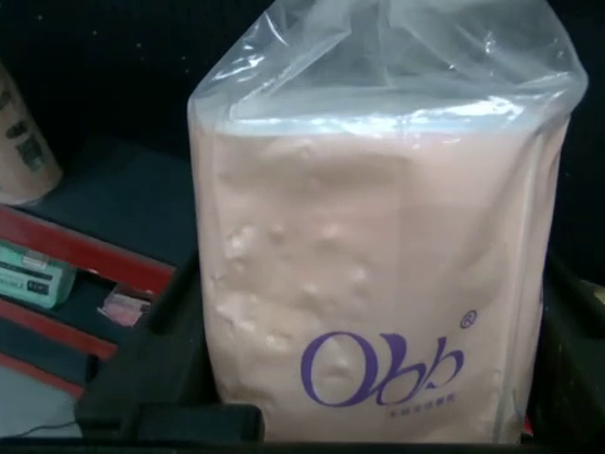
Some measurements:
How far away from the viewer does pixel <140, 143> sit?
I'd estimate 563mm.
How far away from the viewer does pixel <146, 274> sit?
I'd estimate 463mm.
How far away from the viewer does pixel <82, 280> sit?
I'd estimate 908mm.
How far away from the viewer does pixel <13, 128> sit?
I'd estimate 443mm.
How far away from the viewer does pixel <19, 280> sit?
I'd estimate 854mm.
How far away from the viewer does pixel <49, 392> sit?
I'd estimate 1222mm.
